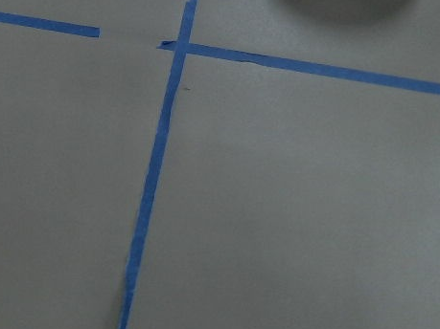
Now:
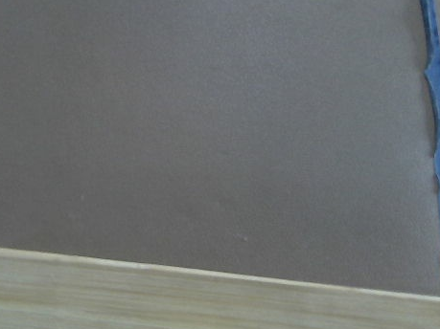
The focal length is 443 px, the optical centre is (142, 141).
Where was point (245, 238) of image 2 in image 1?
out of view
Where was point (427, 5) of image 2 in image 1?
[123, 314]
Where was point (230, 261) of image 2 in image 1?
out of view
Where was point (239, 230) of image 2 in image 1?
out of view
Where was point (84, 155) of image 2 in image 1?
out of view
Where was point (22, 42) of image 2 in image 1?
out of view
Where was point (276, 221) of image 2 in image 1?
out of view
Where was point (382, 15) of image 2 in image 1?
[91, 316]
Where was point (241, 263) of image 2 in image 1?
out of view
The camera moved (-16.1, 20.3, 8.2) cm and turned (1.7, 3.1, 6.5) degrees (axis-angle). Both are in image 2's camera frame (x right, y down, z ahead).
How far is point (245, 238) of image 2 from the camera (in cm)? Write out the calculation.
Same point in image 1: out of view, so can't triangulate
Depth by eye ~ 19.2 cm
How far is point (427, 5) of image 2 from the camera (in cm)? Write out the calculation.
Same point in image 1: (123, 314)
Lens distortion: small
Without the rotation = (123, 314) rotated by (-1.7, -3.1, -6.5) degrees = (119, 332)
Disparity in y = 332 - 5 = 327 px
Pixels from centre = 332 - 141 = 191 px
Depth = (focal length * move down - pixels from centre * move ahead) / disparity = (443 * 20.3 - 191 * 8.2) / 327 = (8992.9 - 1566.2) / 327 = 7426.7 / 327 = 22.7 cm
